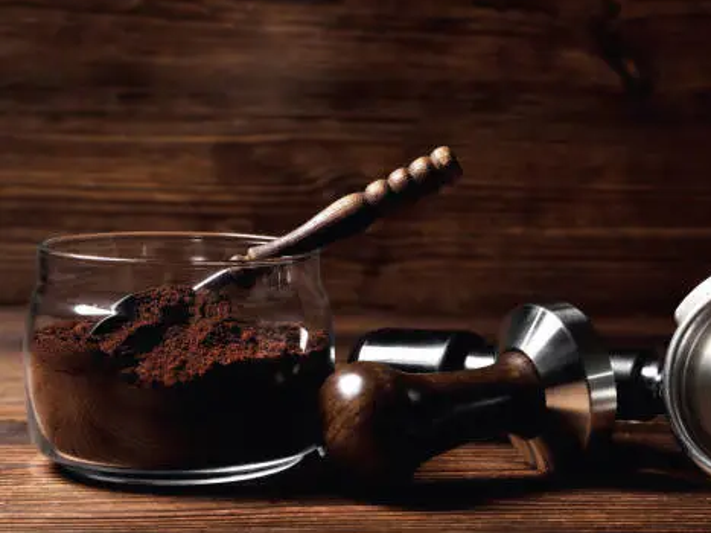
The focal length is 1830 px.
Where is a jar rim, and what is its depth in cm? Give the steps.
Location: (84, 238)
Endpoints: (38, 247), (318, 253)
Apparent size = √((318 − 38)² + (253 − 247)²) = 280 px
Real size ≈ 10.0 cm
Depth = focal length × real size ÷ apparent size = 1830 × 10.0 ÷ 280 = 65.4 cm
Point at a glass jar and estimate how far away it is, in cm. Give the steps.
Location: (174, 358)
Endpoints: (25, 349), (332, 367)
Apparent size = √((332 − 25)² + (367 − 349)²) = 308 px
Real size ≈ 10.4 cm
Depth = focal length × real size ÷ apparent size = 1830 × 10.4 ÷ 308 = 61.8 cm
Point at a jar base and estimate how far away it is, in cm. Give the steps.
Location: (181, 472)
Endpoints: (66, 472), (318, 454)
Apparent size = √((318 − 66)² + (472 − 454)²) = 253 px
Real size ≈ 8.6 cm
Depth = focal length × real size ÷ apparent size = 1830 × 8.6 ÷ 253 = 62.2 cm
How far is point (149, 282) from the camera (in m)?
0.61
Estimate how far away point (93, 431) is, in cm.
61.1
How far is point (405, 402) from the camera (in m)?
0.61
